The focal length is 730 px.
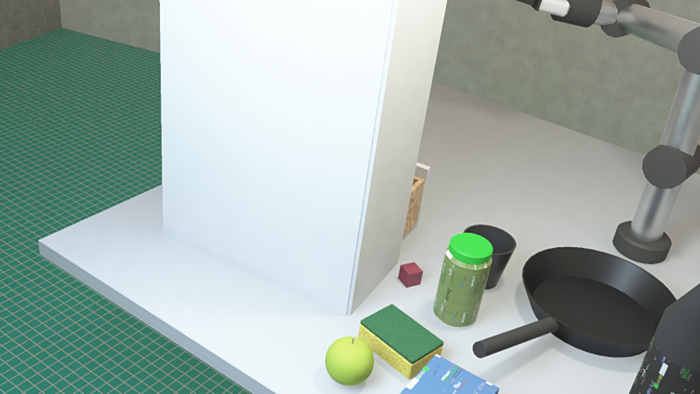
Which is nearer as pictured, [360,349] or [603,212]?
[360,349]

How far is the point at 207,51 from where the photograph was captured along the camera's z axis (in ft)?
3.23

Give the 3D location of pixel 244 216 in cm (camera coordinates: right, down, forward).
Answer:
(-15.5, 2.8, 107.4)

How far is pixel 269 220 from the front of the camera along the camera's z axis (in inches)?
41.48

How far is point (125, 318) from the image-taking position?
7.362ft

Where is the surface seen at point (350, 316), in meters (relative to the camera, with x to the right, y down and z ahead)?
(0.001, 0.174, 1.059)

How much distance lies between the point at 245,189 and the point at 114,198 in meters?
1.93

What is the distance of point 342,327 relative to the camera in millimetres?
1035

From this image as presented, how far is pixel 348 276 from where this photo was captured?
3.362 feet

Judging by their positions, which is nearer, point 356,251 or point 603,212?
point 356,251

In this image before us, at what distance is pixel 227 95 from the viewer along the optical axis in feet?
3.27

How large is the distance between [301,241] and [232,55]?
27.6cm

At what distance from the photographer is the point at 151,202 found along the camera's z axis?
1.26 metres

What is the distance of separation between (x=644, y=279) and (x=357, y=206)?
0.52 meters

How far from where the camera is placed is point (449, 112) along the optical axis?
5.773ft

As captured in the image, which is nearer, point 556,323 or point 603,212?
point 556,323

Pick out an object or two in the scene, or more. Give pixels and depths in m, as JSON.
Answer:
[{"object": "jar", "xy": [462, 279], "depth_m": 1.017}, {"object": "pan", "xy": [587, 303], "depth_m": 1.148}, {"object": "sponge", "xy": [399, 340], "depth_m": 0.974}, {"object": "cube", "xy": [410, 274], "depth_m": 1.123}]

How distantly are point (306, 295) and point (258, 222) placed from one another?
131 mm
